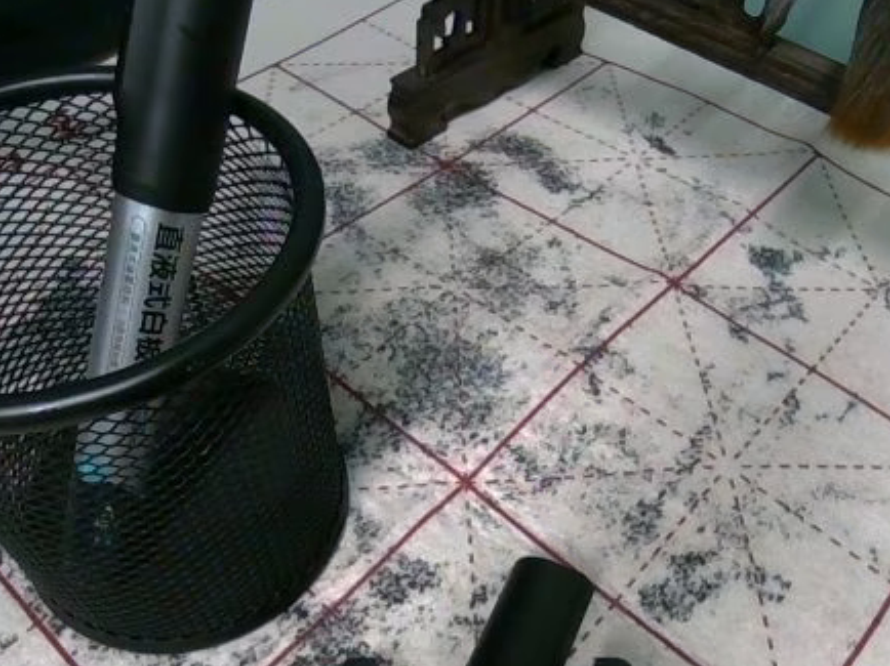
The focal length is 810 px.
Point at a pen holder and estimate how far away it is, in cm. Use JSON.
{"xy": [154, 548], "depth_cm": 15.3}
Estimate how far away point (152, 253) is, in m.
0.151
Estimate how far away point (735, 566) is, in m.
0.201
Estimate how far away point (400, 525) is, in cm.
20.9
